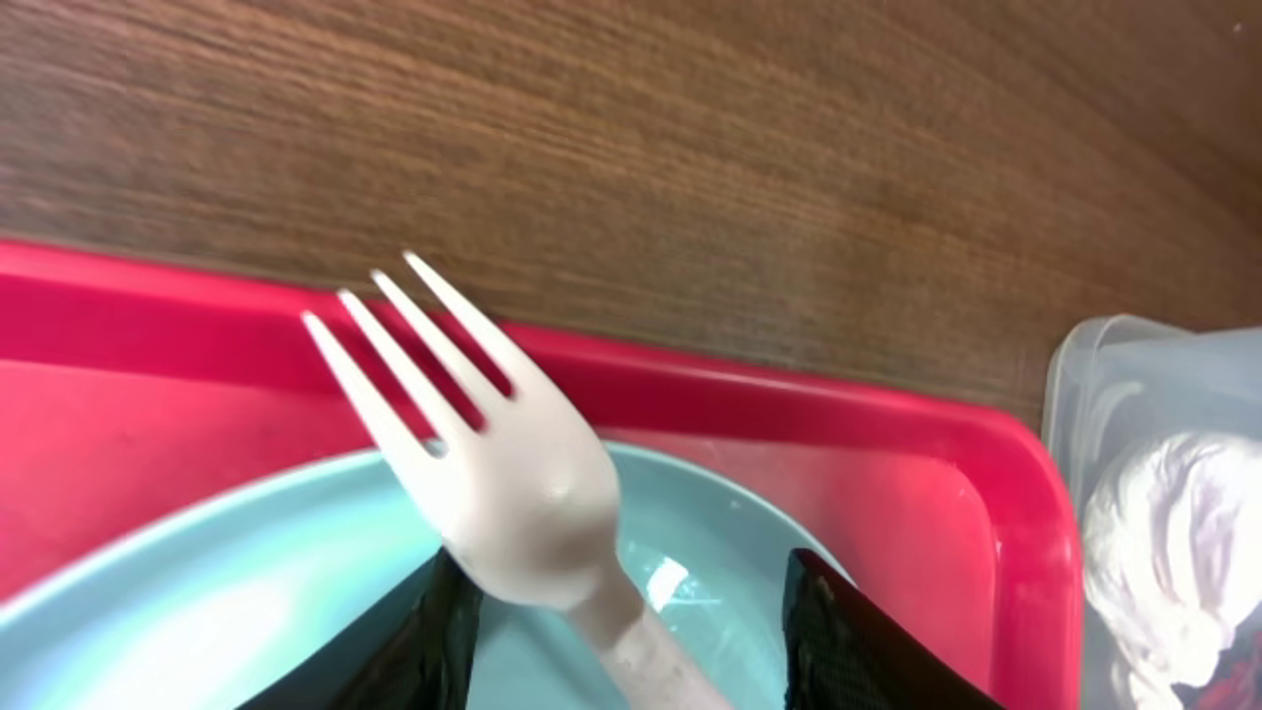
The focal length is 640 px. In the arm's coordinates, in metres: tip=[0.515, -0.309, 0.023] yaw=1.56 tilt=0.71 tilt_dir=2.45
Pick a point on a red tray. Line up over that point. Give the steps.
Red tray: at (172, 397)
Spot straight below the gripper: (558, 547)
Gap right in the picture ≈ -0.060 m
Gap up in the picture ≈ 0.027 m
Picture right, in the arm's axes = (cos(yaw), sin(yaw)) = (cos(1.56), sin(1.56)) = (0.011, 1.000)
Picture up, in the arm's axes = (-sin(yaw), cos(yaw)) = (-1.000, 0.011)
Move = gap right * picture right + gap up * picture up = -0.060 * (0.011, 1.000) + 0.027 * (-1.000, 0.011) = (-0.028, -0.060) m
Target = tip + move = (0.515, -0.309) + (-0.028, -0.060) = (0.487, -0.369) m
Length of the move = sqrt((-0.028)^2 + (-0.060)^2) = 0.066 m
Lined up to begin with (within 0.02 m)? 0.066 >= 0.02, so no
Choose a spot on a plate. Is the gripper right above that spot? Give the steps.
Plate: at (178, 624)
Spot straight below the gripper: (558, 547)
Gap right in the picture ≈ -0.058 m
Gap up in the picture ≈ -0.003 m
Picture right, in the arm's axes = (cos(yaw), sin(yaw)) = (cos(1.56), sin(1.56)) = (0.011, 1.000)
Picture up, in the arm's axes = (-sin(yaw), cos(yaw)) = (-1.000, 0.011)
Move = gap right * picture right + gap up * picture up = -0.058 * (0.011, 1.000) + (-0.003) * (-1.000, 0.011) = (0.002, -0.058) m
Target = tip + move = (0.515, -0.309) + (0.002, -0.058) = (0.517, -0.367) m
Length of the move = sqrt(0.002^2 + (-0.058)^2) = 0.058 m
Lined up (within 0.02 m)? 0.058 >= 0.02, so no
